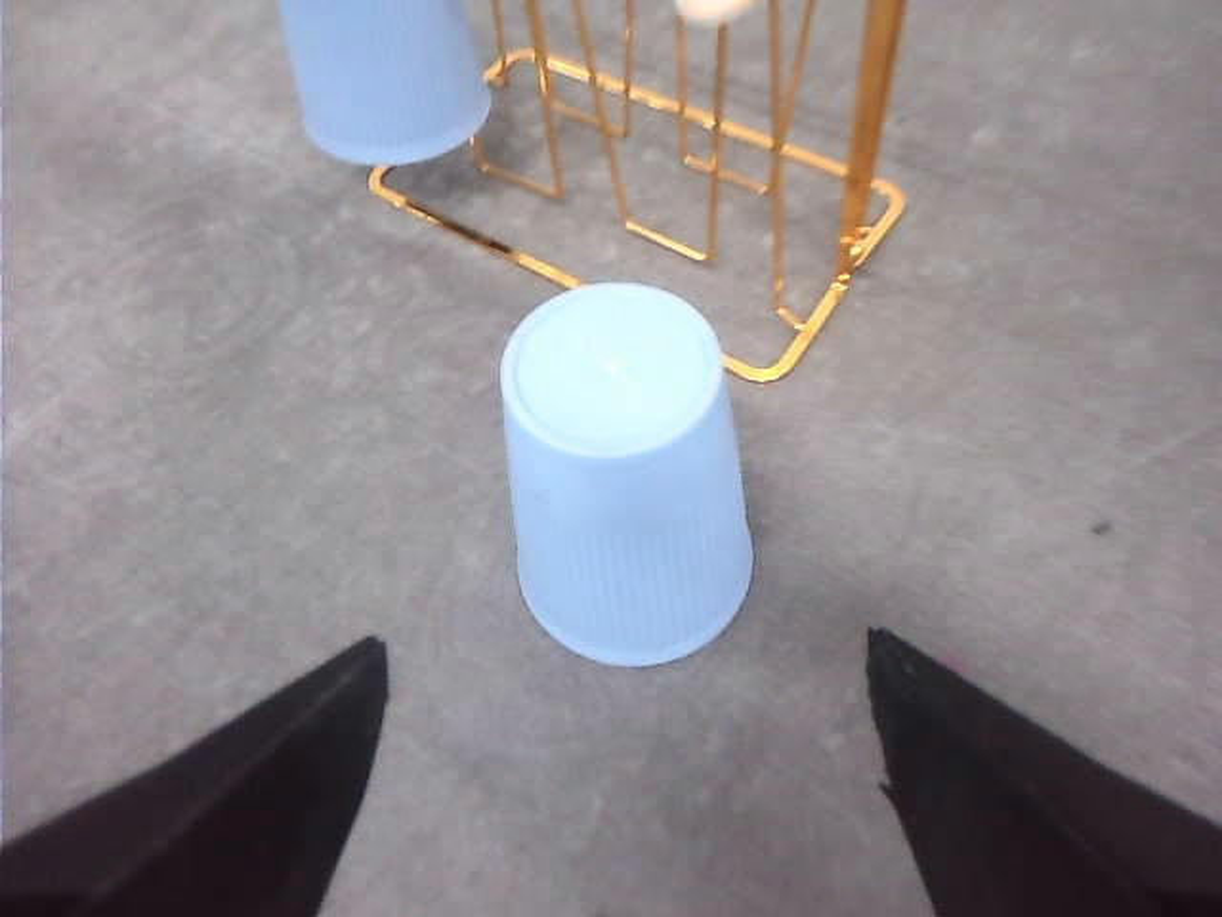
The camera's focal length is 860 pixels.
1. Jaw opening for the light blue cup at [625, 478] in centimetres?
6.4
